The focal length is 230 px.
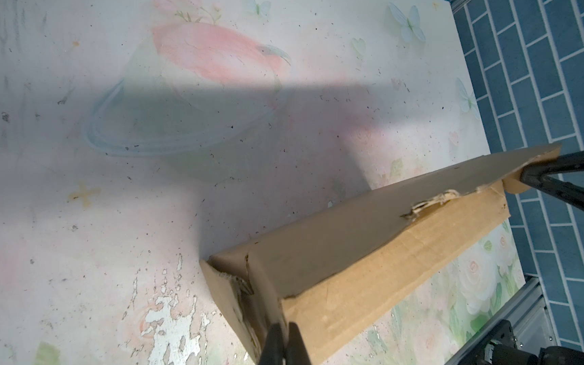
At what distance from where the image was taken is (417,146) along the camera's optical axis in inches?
18.80

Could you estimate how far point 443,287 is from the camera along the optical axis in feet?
1.43

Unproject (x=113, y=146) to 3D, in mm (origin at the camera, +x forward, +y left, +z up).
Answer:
(230, 184, 34)

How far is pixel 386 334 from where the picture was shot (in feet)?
1.14

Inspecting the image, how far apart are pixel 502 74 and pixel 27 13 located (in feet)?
3.01

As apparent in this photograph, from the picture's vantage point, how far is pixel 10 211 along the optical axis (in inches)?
7.23

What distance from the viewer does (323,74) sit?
0.39 meters

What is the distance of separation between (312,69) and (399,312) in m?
0.40

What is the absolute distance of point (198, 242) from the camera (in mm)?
248

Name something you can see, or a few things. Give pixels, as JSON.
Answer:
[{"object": "box", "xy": [352, 260]}]

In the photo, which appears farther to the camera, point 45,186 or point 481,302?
point 481,302

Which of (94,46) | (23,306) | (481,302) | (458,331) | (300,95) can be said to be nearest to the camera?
(23,306)

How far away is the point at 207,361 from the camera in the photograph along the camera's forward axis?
228 millimetres

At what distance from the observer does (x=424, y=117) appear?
0.51m

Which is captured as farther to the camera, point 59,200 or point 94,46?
point 94,46

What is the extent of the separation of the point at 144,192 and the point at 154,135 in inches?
2.38

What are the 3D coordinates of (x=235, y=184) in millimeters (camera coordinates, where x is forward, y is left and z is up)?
(282, 72, -4)

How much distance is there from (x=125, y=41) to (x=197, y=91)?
0.09 metres
